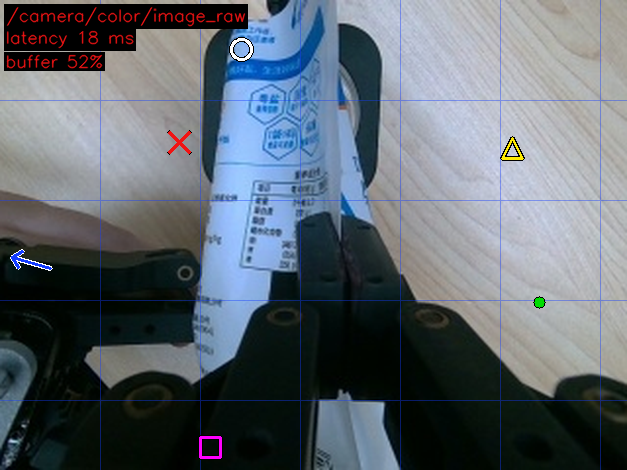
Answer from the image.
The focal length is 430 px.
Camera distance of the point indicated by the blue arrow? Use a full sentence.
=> The distance between the camera and the point indicated by the blue arrow comes out to 0.117 m.
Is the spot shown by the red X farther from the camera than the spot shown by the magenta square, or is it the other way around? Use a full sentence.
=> For the spot shown by the red X versus the spot shown by the magenta square, the deeper object is the spot shown by the red X.
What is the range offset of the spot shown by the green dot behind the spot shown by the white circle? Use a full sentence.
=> The extra depth of the spot shown by the green dot over the spot shown by the white circle is 0.133 m.
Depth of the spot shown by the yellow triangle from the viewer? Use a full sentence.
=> The distance from the camera to the spot shown by the yellow triangle is 0.262 m.
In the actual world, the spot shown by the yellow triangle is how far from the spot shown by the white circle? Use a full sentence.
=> distance from the spot shown by the yellow triangle to the spot shown by the white circle is roughly 0.190 m
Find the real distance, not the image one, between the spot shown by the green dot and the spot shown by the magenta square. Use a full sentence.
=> The segment joining the spot shown by the green dot and the spot shown by the magenta square has a length of 0.271 m.
